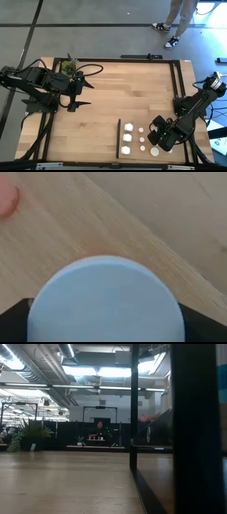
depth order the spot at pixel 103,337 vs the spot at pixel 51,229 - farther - the spot at pixel 51,229
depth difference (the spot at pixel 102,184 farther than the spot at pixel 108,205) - 0.044 m
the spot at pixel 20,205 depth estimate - 0.161 m
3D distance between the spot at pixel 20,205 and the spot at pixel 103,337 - 0.101 m
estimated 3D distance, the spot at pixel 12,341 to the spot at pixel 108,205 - 0.101 m
